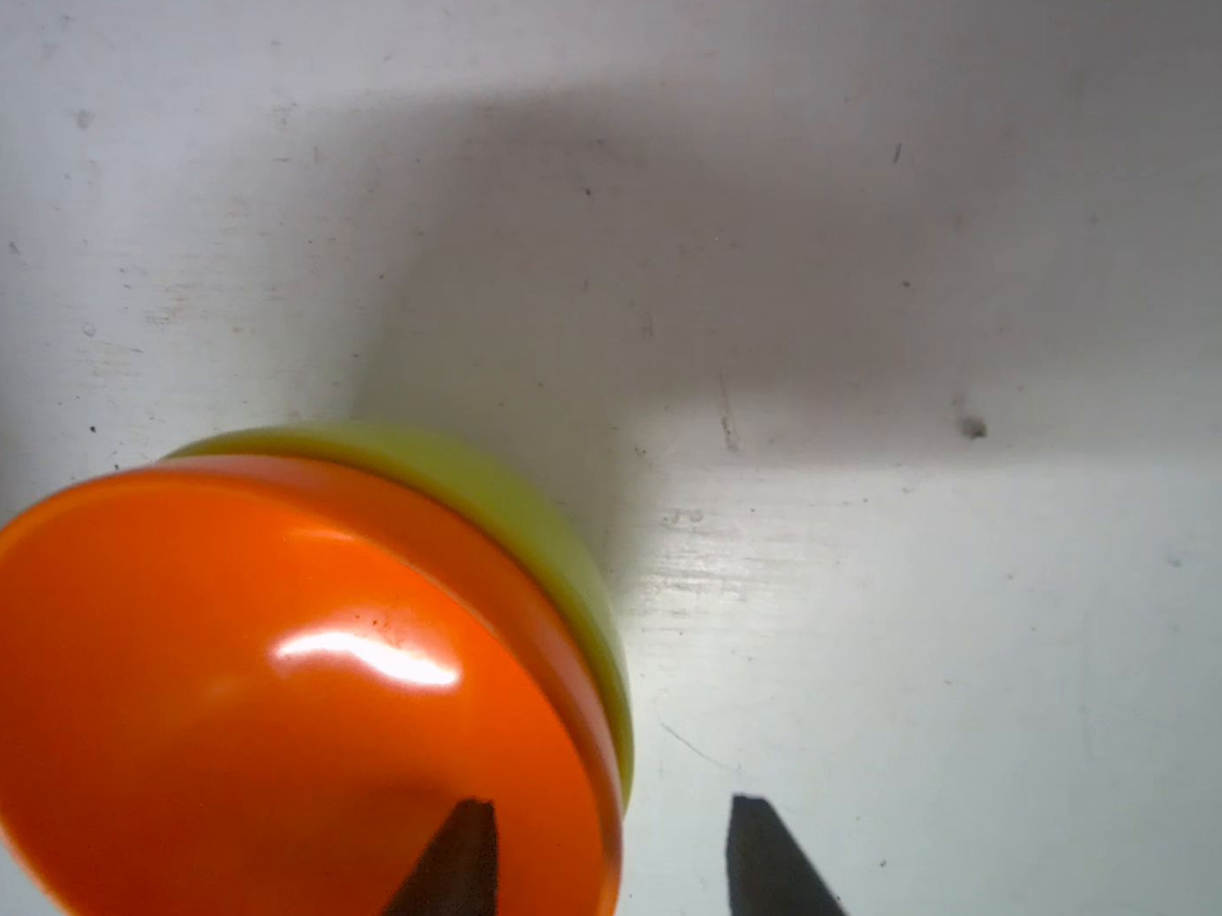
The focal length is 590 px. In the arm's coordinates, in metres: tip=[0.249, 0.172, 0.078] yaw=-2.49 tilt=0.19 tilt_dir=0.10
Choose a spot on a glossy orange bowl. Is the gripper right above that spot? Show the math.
Glossy orange bowl: at (259, 659)
Where the gripper would land: (611, 832)
Offset right in the picture ≈ -0.084 m
Offset up in the picture ≈ 0.001 m
Picture right, in the arm's axes = (cos(yaw), sin(yaw)) = (cos(-2.49), sin(-2.49)) = (-0.795, -0.606)
Picture up, in the arm's axes = (-sin(yaw), cos(yaw)) = (0.606, -0.795)
Move = offset right × picture right + offset up × picture up = -0.084 × (-0.795, -0.606) + 0.001 × (0.606, -0.795) = (0.067, 0.050) m
New position = tip + move = (0.249, 0.172) + (0.067, 0.050) = (0.316, 0.222) m
Length of the move = √(0.067² + 0.050²) = 0.084 m
Lined up (within 0.02 m)? 0.084 ≥ 0.02, so no
